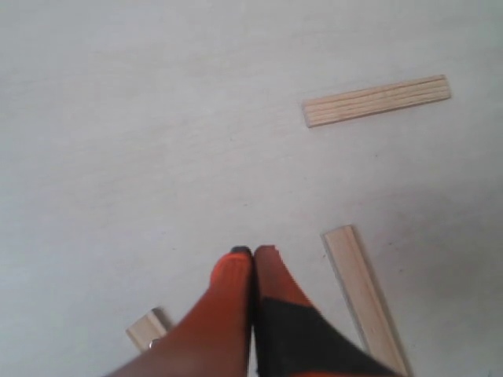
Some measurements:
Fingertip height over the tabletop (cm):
12.5
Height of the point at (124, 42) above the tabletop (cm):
0.0
